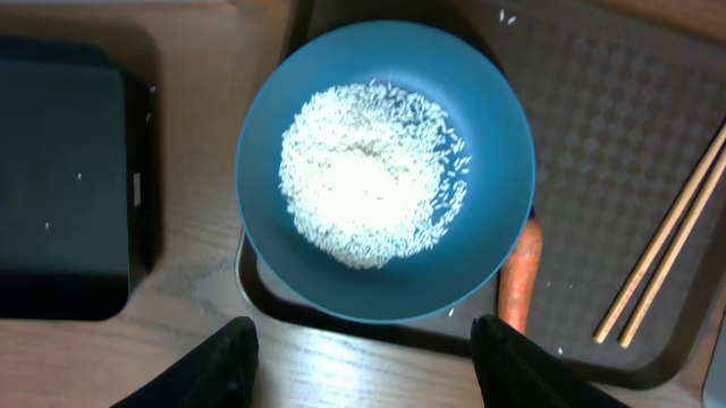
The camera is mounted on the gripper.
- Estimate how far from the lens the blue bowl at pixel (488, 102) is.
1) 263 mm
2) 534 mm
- 1)
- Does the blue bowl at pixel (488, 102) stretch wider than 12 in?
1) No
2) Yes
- 1)
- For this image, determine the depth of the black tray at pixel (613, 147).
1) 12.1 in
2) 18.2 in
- 1)
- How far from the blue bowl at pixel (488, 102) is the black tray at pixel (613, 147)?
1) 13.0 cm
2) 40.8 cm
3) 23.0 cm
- 1)
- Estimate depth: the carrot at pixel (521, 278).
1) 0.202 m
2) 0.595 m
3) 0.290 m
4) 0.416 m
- 3)
